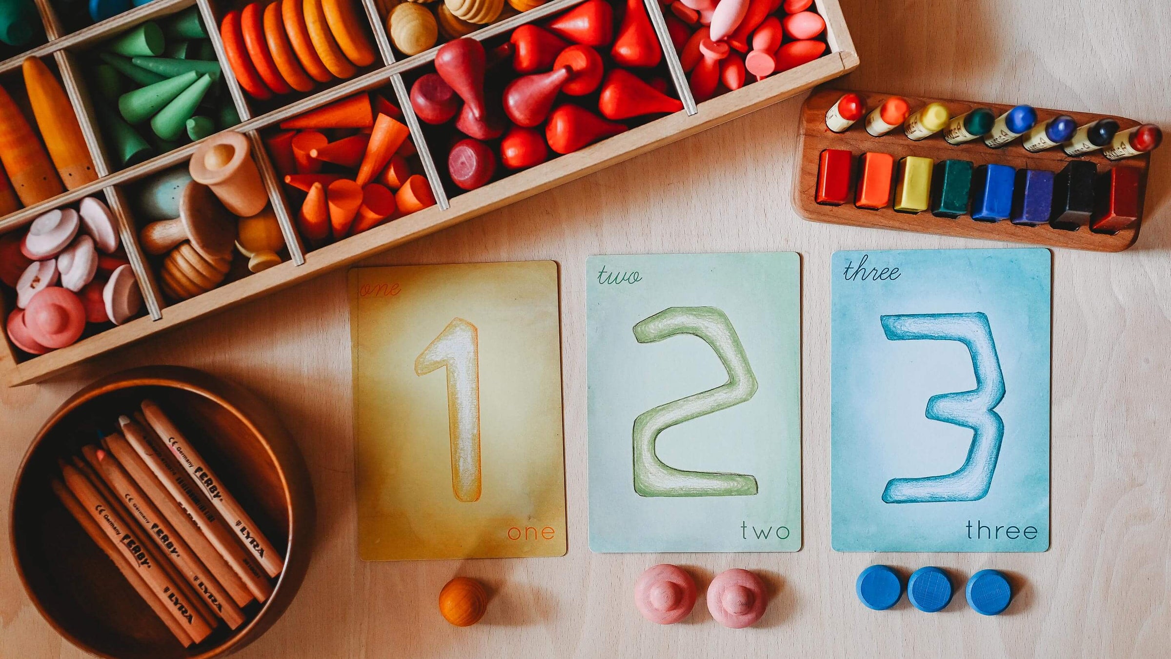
1. From this vantage point, how far off is the orange wooden cone at pixel (336,115) (inches)?
15.6 inches
2. Any idea how far the orange wooden cone at pixel (336,115) is from the number card at pixel (941,399) (inches)?
13.4 inches
3. how about the wooden crayon holder at pixel (941,153), is it farther than 10 inches from the camera
Yes
4. How far is the wooden crayon holder at pixel (941,153) located from the green wooden cone at pixel (177,66) (inches)?
14.7 inches
